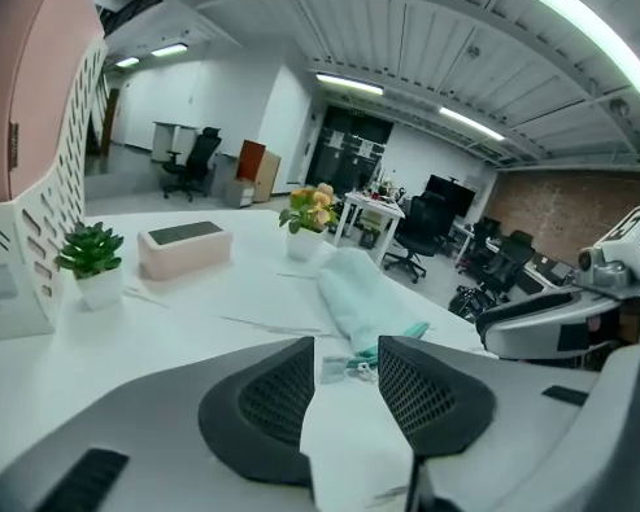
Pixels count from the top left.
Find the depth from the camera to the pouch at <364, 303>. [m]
0.276 m

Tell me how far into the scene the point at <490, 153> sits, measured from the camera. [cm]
311.5 cm

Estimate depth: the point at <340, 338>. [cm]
23.8 cm

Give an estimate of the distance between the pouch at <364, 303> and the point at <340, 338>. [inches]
2.5 in

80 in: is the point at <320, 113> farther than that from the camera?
yes

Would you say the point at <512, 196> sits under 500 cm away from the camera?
yes

